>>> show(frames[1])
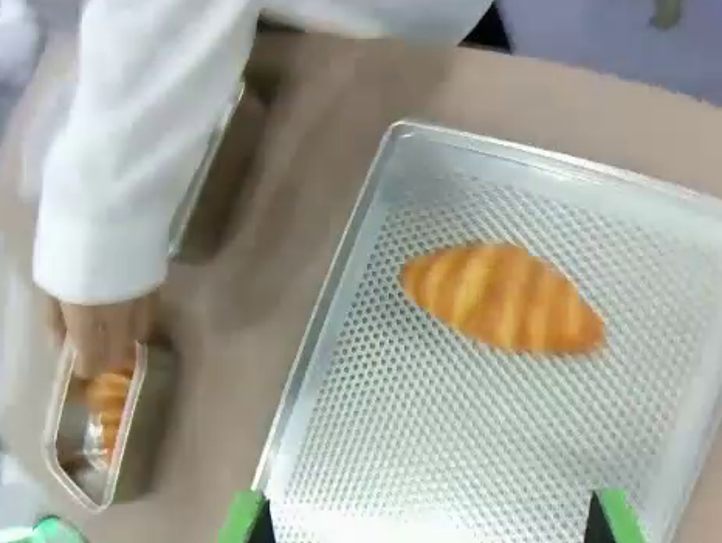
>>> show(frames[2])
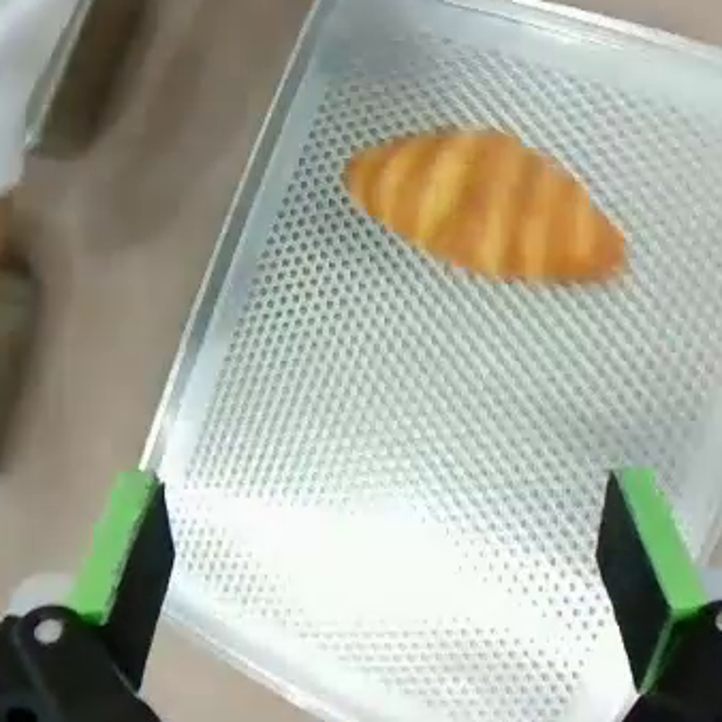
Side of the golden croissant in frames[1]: right.
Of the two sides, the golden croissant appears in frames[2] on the right.
